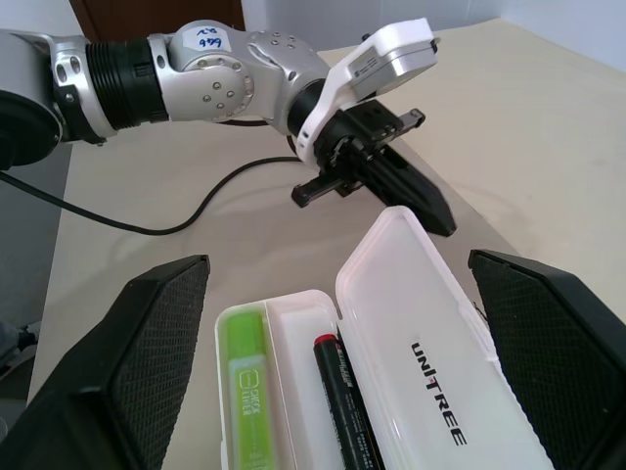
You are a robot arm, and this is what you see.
**In this picture, how far from the camera is the spot at 213,338?
[A] 42.9 cm
[B] 28.5 cm
[C] 97.2 cm
[D] 64.6 cm**
[B] 28.5 cm

**What is the depth value of the spot at 355,92?
[A] 23.6 cm
[B] 11.6 cm**
[A] 23.6 cm

**Depth to the spot at 535,391, please.
[A] 34.5 cm
[B] 7.4 cm
[C] 74.5 cm
[D] 16.0 cm**
[B] 7.4 cm

**So how far away from us is the spot at 354,414 in this picture?
[A] 10.7 cm
[B] 23.2 cm**
[B] 23.2 cm

